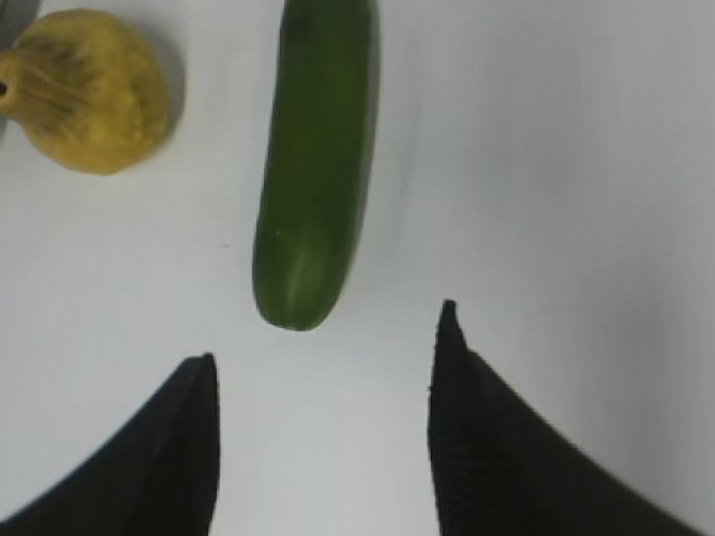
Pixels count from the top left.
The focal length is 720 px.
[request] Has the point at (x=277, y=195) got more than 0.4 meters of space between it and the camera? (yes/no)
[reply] no
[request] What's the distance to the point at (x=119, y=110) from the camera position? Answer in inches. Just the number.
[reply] 11.9
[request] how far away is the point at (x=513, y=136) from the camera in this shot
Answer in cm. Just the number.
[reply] 33.1
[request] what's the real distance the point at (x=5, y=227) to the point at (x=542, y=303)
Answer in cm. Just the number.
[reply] 26.2
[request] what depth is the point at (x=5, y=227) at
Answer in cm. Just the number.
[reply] 35.4
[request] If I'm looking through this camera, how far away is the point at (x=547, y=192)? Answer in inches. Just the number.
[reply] 12.8
